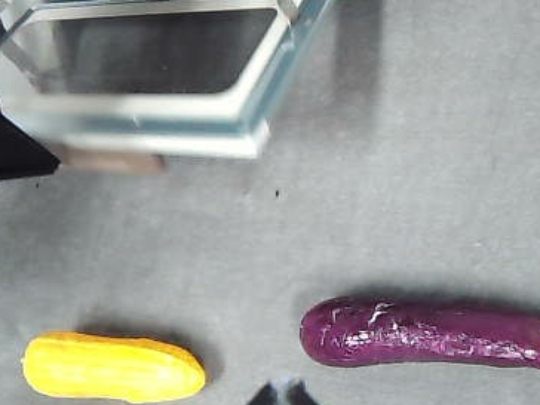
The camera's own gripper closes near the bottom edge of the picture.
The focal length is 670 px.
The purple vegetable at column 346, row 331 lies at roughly 14.9 in from the camera.
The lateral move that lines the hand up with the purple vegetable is 1.3 in right.
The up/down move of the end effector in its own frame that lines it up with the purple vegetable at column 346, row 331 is 3.8 in down.
